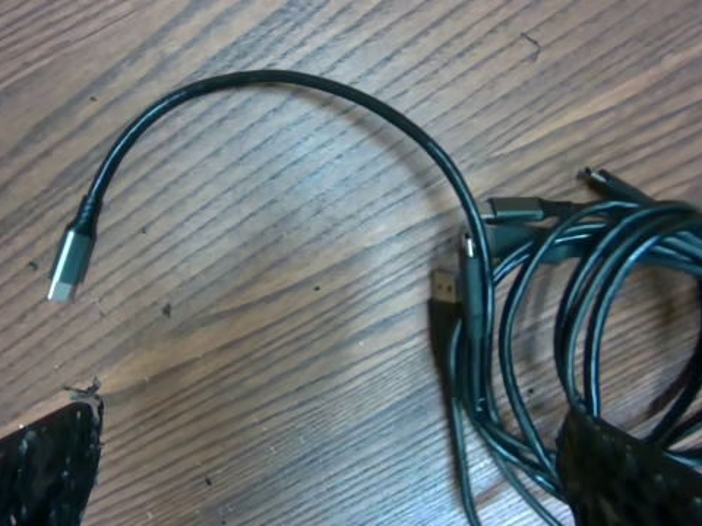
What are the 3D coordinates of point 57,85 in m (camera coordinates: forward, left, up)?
(0.187, 0.119, 0.072)

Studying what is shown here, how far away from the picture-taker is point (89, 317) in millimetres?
192

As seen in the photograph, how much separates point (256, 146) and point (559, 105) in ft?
0.43

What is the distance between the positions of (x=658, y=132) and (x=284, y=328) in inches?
7.21

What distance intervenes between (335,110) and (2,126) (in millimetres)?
136

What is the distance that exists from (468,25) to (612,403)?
17.6cm

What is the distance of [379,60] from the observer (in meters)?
0.20

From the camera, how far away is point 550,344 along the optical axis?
8.25 inches

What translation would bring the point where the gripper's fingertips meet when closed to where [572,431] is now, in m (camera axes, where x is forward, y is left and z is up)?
(-0.003, -0.047, 0.001)

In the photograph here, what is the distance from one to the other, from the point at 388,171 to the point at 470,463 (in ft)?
0.43

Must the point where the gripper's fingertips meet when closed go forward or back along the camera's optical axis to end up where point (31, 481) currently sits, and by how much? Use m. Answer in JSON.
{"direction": "back", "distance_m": 0.022}

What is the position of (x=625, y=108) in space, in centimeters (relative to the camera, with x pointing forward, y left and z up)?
(20.8, -11.8, 6.7)

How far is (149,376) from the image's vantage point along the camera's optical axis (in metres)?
0.20

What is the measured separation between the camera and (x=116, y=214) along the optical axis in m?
0.19

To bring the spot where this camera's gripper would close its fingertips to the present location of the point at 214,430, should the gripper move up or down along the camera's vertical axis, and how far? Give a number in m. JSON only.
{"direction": "down", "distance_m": 0.037}

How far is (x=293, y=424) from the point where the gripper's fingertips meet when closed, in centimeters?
11.4

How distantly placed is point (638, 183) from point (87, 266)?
0.779 ft

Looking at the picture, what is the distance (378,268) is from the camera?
7.94 inches

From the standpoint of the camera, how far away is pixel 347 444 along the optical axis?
20.4 cm

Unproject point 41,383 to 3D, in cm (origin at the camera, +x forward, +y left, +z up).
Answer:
(19.2, 12.9, -5.0)

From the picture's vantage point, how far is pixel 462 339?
0.20m

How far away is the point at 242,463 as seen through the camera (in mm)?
200

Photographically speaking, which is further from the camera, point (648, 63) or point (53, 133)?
point (648, 63)
